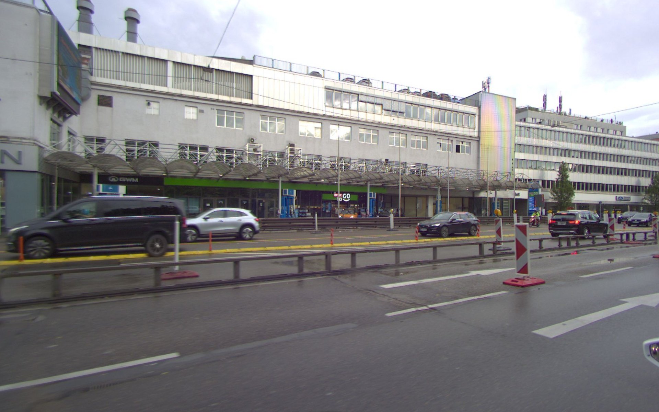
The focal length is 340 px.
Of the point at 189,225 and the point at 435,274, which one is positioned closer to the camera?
the point at 435,274

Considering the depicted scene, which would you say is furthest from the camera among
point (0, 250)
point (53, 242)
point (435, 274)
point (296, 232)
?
point (296, 232)

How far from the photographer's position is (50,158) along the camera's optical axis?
2343 cm

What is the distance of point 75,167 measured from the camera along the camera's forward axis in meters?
29.1

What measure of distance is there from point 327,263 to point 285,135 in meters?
33.1

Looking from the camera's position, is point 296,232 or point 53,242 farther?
point 296,232

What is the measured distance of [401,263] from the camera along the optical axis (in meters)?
9.39

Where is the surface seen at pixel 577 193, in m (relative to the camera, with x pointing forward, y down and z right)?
(69.42, -2.92, 50.45)

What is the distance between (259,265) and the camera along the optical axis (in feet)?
30.2

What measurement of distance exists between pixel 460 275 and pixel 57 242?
11.8 metres

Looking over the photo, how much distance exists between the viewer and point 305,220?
25.4m

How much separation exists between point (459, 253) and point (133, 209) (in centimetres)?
1111

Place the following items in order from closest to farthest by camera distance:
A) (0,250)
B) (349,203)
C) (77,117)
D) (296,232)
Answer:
(0,250) < (296,232) < (77,117) < (349,203)

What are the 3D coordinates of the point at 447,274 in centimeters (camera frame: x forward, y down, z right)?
(778, 146, 267)

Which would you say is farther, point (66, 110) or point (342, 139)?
point (342, 139)

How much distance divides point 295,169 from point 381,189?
15.6 meters

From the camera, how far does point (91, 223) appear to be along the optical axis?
1091 cm

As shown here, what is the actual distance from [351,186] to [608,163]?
211 ft

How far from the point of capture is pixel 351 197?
43.0 meters

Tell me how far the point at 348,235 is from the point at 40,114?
21909 mm

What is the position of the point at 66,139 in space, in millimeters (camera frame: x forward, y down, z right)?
(27665, -5423, -21769)

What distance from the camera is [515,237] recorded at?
290 inches

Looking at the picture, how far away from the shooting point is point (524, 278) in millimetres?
7110
